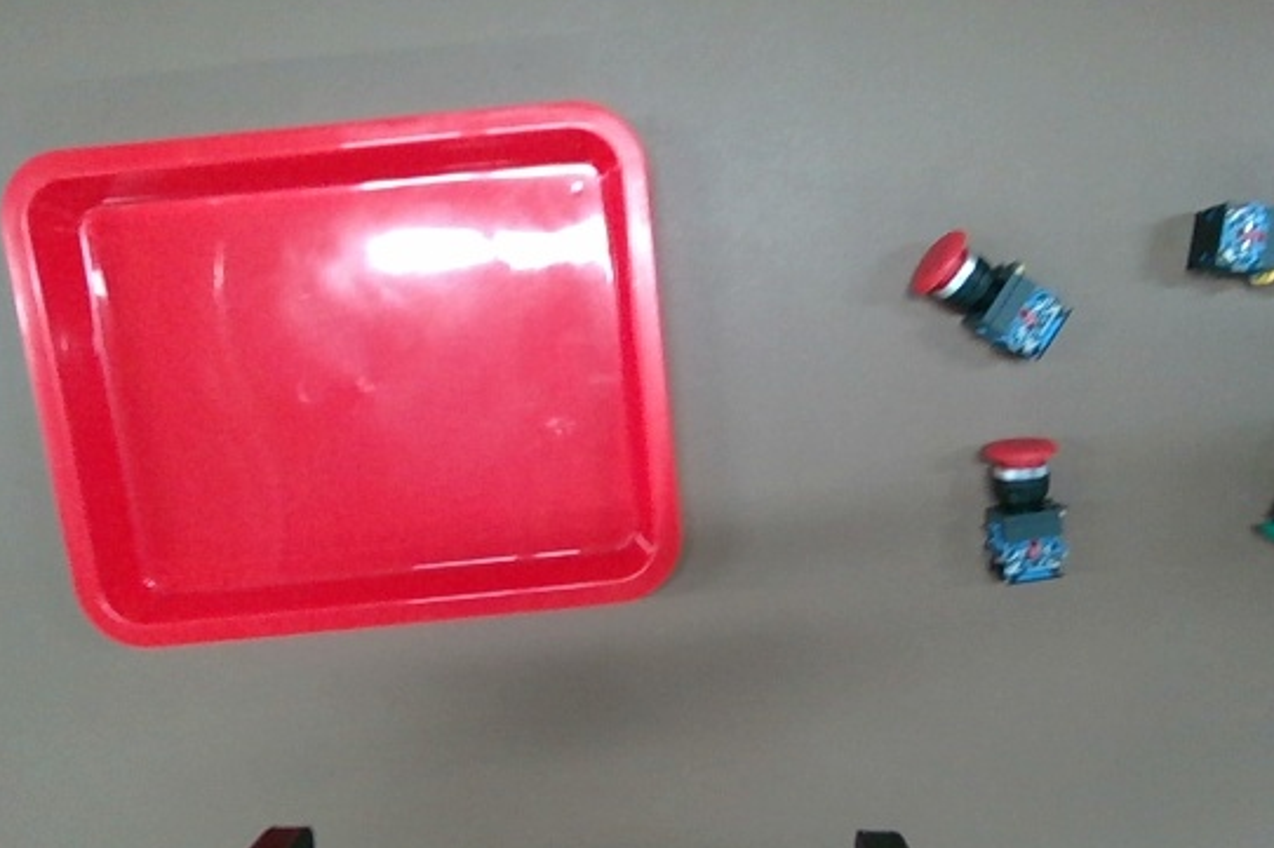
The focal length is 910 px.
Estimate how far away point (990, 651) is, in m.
0.542
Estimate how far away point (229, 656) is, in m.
0.530
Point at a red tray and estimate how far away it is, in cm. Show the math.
Position in the image: (344, 367)
Edge pixels: (38, 406), (663, 346)
Size in the image = √((663 − 38)² + (406 − 346)²) = 628 px
Real size ≈ 33.2 cm
Depth = focal length × real size ÷ size in the image = 910 × 33.2 ÷ 628 = 48.1 cm
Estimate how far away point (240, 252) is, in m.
0.494
